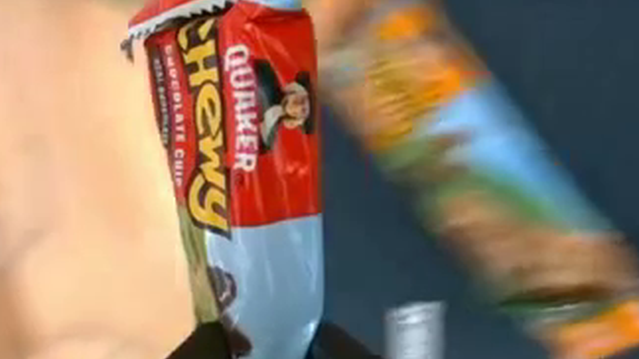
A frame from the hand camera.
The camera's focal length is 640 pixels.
What's the camera depth reading for point (359, 352)? Round it. Reply in plain English.
Answer:
It's roughly 4 in from the lens.
What's the z-distance of point (115, 251) from the camera? Round it. Reply in plain English.
Answer:
Looks like 9 in.
Find the distance between point (115, 251) and point (210, 202). Round it. Reply in plain English.
Answer:
Approximately 6 in.
how much further is point (119, 14) than point (223, 68) from the cam
Round it. Reply in plain English.
Answer:
Close to 5 in.
